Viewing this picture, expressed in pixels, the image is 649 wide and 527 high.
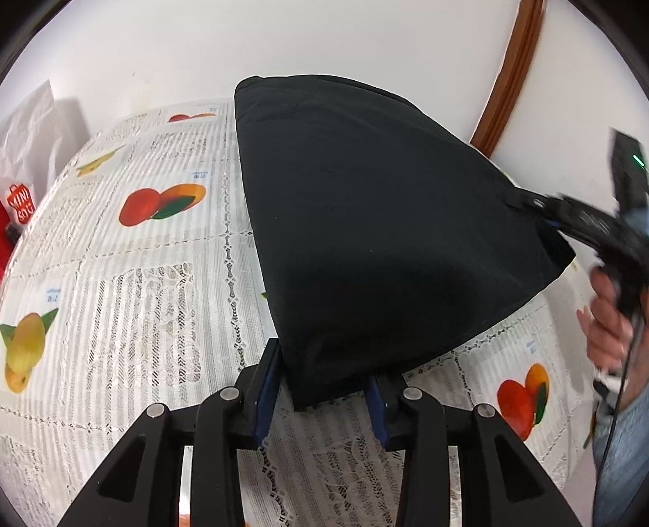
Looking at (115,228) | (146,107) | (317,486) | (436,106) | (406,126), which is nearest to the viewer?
(317,486)

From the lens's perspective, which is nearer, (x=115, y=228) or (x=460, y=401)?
(x=460, y=401)

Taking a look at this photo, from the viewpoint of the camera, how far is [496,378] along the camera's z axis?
0.134 meters

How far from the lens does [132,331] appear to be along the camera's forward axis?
108mm

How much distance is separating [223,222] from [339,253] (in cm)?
10.3

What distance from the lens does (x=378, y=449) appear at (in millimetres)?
97

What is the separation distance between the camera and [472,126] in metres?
0.587

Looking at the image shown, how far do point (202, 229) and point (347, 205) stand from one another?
0.105m

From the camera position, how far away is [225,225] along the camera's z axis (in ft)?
0.565

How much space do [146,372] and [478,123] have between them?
0.890 meters

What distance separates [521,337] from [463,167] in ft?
0.523

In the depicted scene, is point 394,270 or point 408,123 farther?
point 408,123

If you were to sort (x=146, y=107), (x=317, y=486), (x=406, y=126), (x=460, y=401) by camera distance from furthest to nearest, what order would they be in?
(x=146, y=107)
(x=406, y=126)
(x=460, y=401)
(x=317, y=486)

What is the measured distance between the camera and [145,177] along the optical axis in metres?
0.200

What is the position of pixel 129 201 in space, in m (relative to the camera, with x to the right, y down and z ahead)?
(-0.178, -0.061, 0.175)

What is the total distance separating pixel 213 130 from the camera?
0.937 ft

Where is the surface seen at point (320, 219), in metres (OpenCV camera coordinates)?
(-0.002, -0.024, 0.132)

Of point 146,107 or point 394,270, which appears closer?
point 394,270

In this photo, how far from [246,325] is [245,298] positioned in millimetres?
17

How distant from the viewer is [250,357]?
0.117m

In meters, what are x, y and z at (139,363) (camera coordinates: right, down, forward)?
(-0.099, 0.051, 0.099)

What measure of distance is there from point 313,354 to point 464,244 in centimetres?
11.3

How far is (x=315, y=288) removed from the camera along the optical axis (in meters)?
0.110
